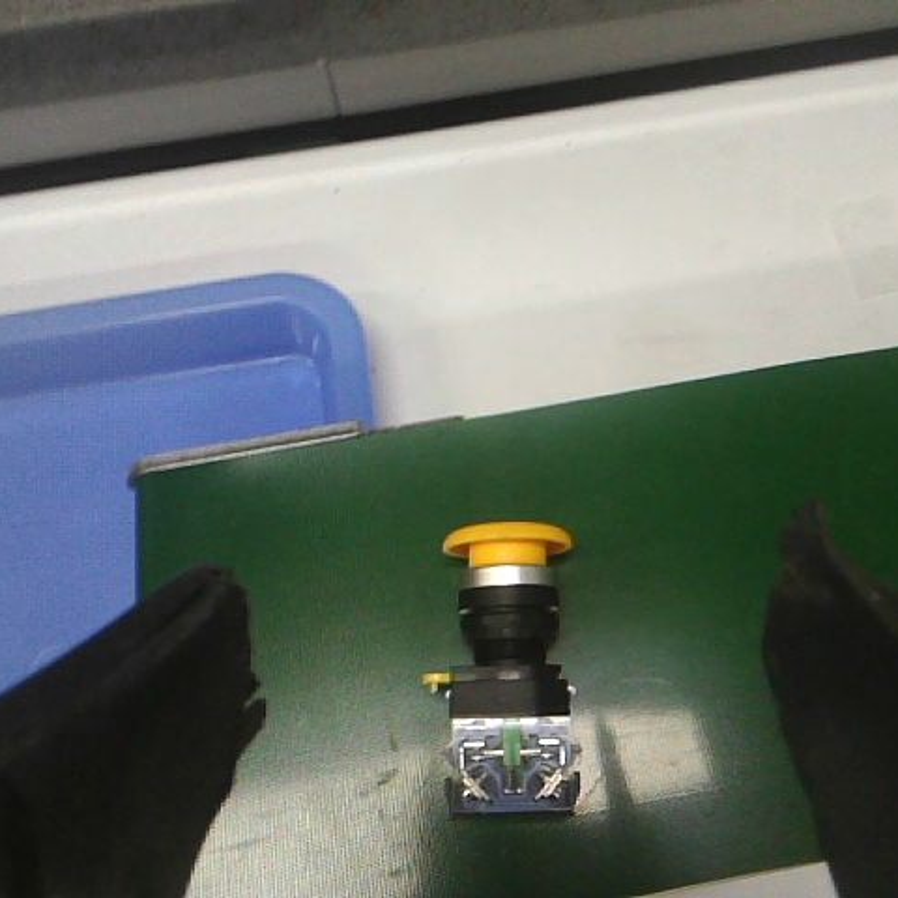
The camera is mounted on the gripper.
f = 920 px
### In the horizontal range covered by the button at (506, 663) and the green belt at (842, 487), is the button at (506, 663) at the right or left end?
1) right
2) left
2) left

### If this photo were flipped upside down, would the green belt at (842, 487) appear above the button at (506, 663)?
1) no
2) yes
1) no

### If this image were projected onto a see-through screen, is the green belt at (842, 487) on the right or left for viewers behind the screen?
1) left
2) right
1) left

